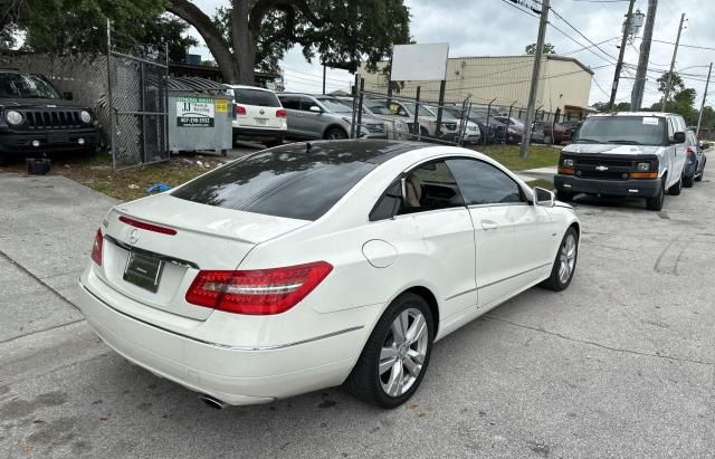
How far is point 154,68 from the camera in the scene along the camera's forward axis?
33.9 ft

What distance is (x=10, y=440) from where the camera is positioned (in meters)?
2.74

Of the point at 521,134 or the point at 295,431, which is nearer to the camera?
the point at 295,431

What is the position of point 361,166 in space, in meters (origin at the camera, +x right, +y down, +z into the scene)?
(0.02, -0.39, 3.39)

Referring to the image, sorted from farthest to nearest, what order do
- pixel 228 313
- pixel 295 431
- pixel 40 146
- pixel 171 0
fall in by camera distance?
pixel 171 0
pixel 40 146
pixel 295 431
pixel 228 313

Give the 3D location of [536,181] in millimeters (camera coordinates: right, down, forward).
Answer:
(4479, -1200, 13484)

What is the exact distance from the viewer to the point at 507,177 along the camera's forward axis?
177 inches

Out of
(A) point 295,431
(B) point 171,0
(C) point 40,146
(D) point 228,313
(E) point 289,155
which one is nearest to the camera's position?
(D) point 228,313

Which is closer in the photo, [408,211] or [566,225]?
[408,211]

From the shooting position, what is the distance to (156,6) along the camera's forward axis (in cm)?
1421

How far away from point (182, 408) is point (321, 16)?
2676 centimetres

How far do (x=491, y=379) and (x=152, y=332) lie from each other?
2.16 m

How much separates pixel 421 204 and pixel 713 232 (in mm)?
7799

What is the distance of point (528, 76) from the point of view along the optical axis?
159ft

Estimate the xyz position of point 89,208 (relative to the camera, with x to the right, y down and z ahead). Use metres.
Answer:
(-3.69, -0.29, 7.45)

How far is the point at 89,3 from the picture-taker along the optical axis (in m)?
11.0

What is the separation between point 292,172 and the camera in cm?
343

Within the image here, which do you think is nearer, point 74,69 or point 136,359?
point 136,359

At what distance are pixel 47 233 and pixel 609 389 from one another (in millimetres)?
5894

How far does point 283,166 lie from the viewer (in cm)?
358

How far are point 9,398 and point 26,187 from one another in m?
6.27

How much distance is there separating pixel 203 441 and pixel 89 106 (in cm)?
1036

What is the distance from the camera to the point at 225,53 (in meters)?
24.9
